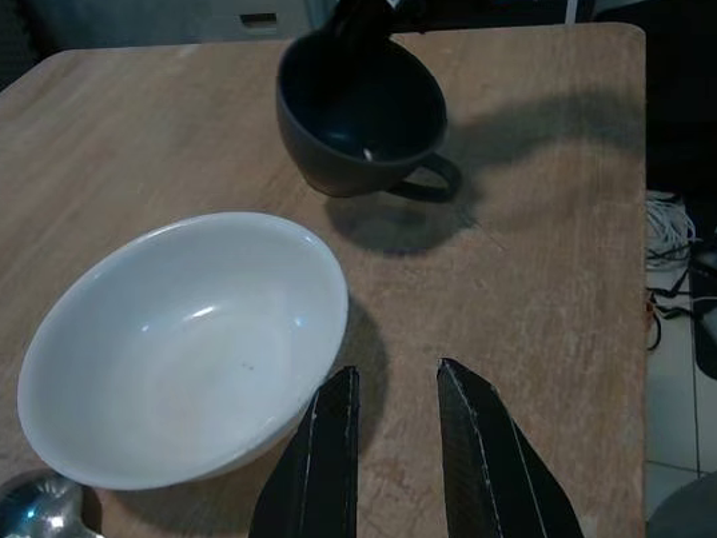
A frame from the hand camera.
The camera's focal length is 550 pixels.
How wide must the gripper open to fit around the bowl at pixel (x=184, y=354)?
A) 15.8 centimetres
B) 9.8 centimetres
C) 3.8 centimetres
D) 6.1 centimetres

A

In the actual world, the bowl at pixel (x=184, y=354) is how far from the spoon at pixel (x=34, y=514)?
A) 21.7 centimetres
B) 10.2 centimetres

B

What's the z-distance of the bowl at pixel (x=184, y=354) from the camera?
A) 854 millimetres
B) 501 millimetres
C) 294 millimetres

C

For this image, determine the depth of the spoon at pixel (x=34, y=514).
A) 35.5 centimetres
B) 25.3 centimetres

B

